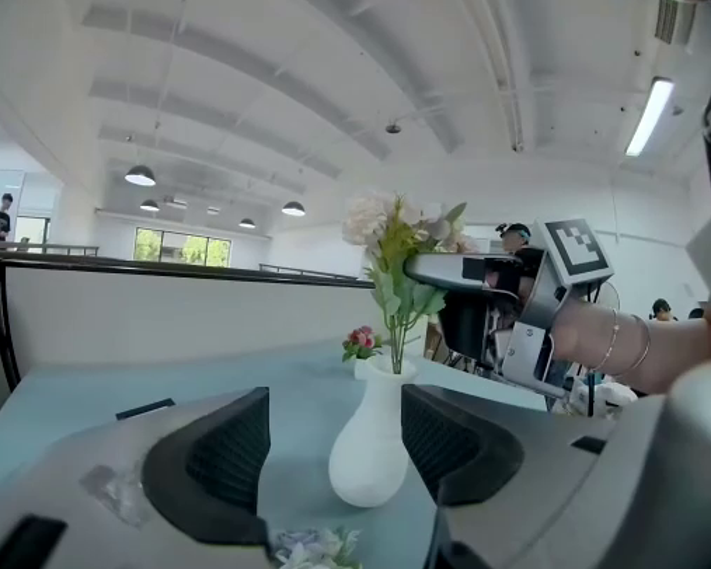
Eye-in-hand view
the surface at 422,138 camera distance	3375 millimetres.
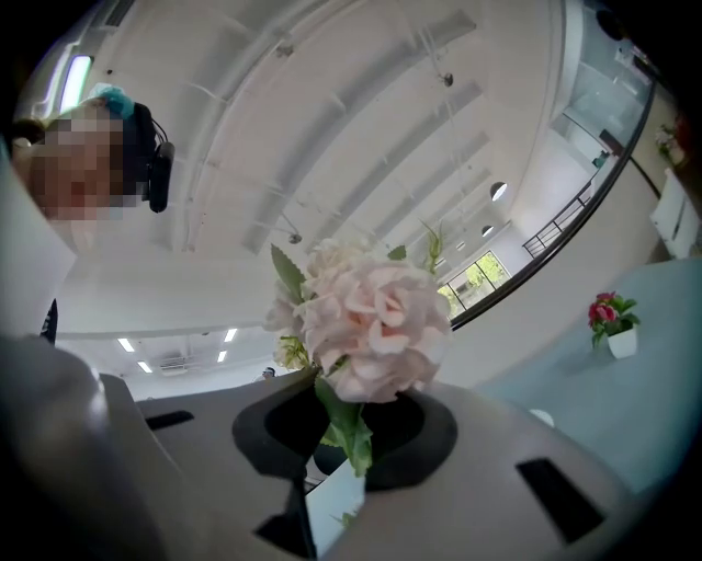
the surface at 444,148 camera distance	2887 millimetres.
